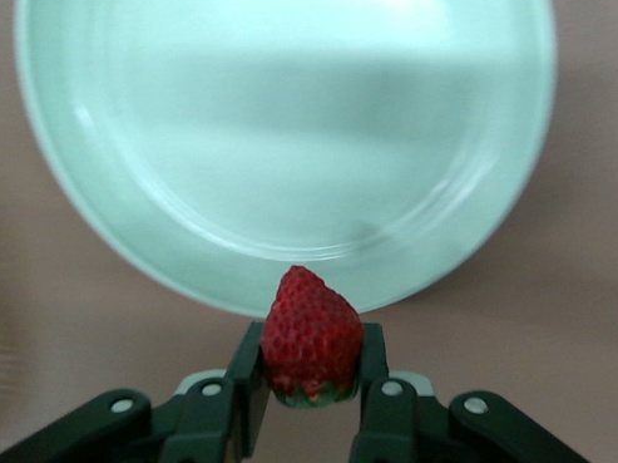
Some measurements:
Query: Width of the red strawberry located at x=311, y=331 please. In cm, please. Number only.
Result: 2.9
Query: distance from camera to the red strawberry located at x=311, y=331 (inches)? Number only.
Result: 5.2
